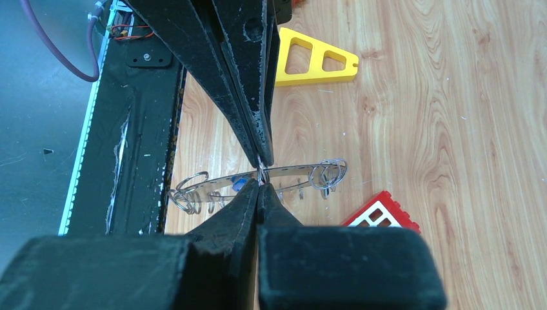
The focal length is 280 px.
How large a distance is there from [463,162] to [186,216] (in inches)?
15.06

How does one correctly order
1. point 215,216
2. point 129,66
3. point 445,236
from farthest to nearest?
point 129,66
point 445,236
point 215,216

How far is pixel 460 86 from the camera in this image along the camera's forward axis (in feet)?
1.343

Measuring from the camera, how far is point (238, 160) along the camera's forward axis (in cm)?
38.3

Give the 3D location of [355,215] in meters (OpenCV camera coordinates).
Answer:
(0.102, 0.074, 0.332)

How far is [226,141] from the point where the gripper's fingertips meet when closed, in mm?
251

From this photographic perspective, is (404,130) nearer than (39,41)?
Yes

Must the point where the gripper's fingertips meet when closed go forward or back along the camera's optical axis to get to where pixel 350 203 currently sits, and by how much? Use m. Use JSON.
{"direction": "forward", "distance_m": 0.215}

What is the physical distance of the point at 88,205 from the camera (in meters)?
0.366

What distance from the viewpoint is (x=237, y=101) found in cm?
12.8

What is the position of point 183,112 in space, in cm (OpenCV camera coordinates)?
(-12.8, -6.1, 40.5)

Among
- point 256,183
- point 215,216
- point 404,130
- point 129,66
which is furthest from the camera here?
point 129,66

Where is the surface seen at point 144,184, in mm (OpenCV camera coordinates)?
(-172, 42, 376)

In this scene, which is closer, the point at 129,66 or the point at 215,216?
the point at 215,216

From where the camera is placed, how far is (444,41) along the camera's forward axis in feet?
1.416

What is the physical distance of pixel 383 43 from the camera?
432 mm

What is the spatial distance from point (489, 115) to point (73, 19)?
2.182ft

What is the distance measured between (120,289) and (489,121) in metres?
0.495

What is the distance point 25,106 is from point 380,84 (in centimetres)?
53.2

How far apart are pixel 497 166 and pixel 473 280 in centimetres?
15.6

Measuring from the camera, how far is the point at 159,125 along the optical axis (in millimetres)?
399

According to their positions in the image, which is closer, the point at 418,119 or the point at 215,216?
the point at 215,216

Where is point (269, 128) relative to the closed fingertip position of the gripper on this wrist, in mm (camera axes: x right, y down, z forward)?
(5, -32, 5)

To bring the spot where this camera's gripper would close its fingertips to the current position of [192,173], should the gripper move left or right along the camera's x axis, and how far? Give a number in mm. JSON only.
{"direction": "left", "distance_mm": 101}

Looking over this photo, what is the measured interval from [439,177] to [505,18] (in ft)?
0.980

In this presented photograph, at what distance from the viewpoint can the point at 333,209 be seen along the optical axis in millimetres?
362

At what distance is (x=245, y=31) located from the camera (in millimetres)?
104
